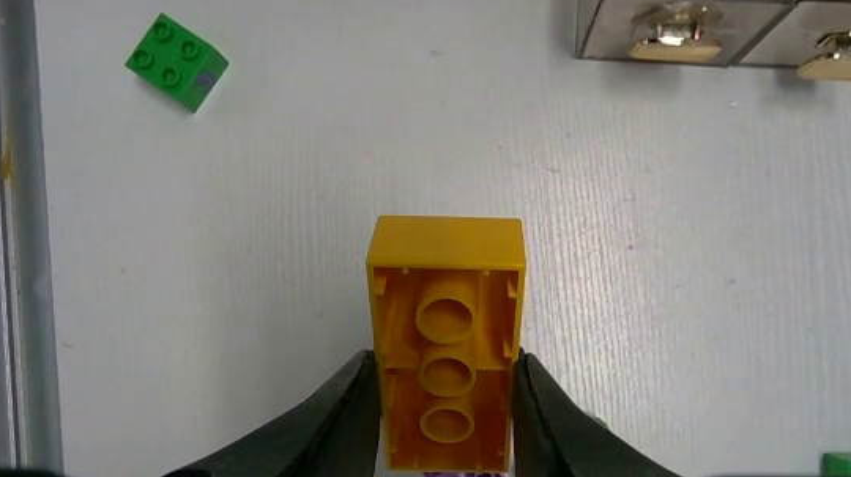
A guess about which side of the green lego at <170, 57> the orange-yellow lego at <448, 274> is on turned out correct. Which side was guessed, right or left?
Right.
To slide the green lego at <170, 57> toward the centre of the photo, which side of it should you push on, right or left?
Left.
